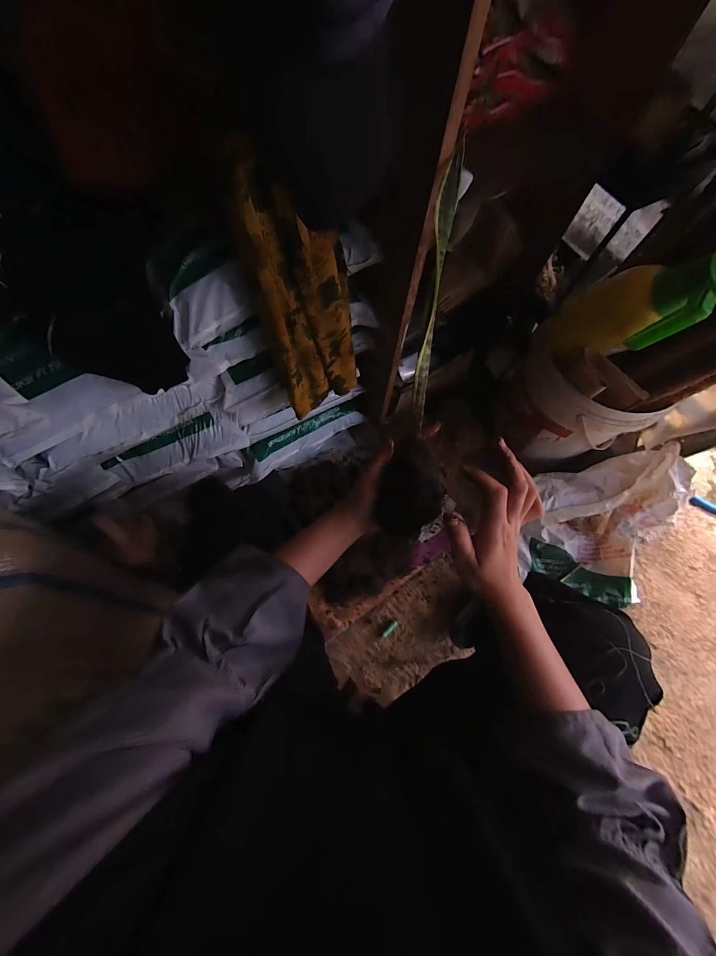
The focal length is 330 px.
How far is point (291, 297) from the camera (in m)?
0.470
